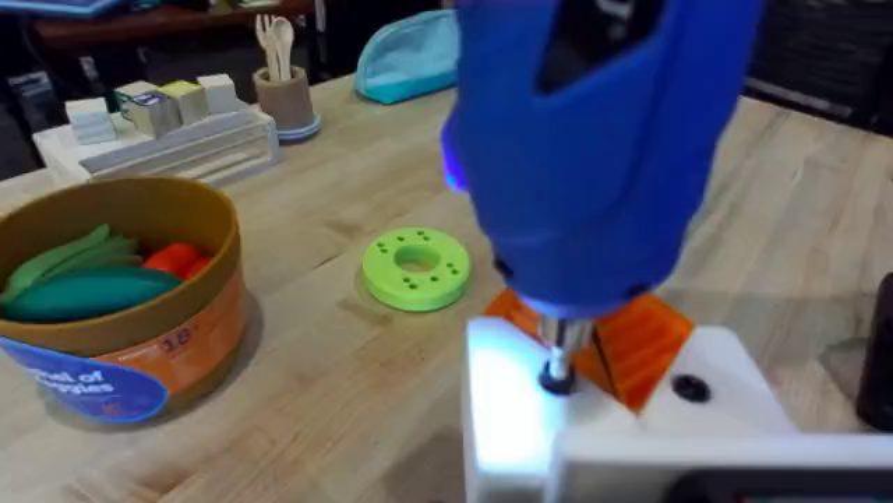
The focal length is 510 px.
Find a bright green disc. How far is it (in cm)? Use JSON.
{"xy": [416, 263], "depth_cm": 43.2}
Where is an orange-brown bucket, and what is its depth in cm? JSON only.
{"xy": [129, 363], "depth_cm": 26.3}
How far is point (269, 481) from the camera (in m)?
0.285
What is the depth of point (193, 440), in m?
0.300
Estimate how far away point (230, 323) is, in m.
0.312
